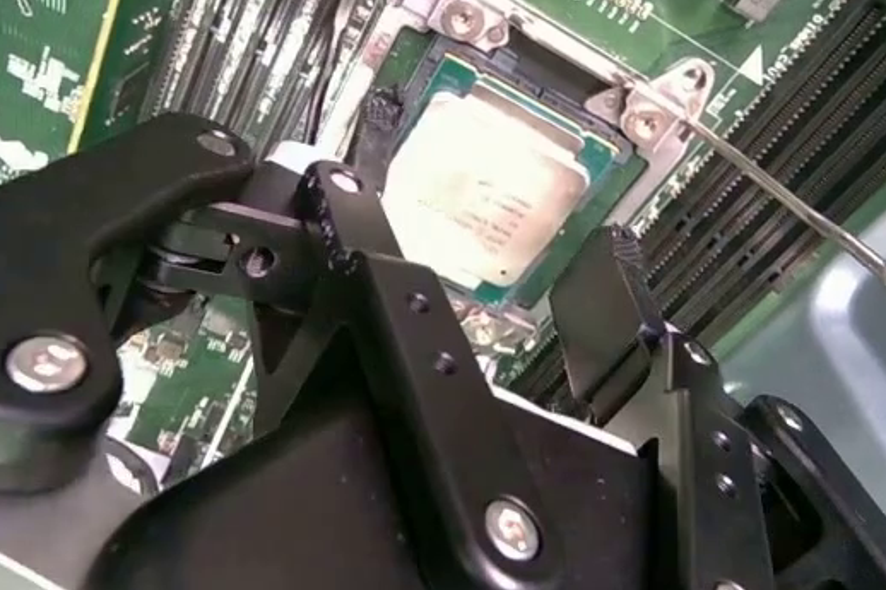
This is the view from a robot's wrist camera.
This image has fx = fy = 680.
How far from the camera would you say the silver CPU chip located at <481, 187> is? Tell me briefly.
The camera is separated from the silver CPU chip located at <481, 187> by 0.157 m.
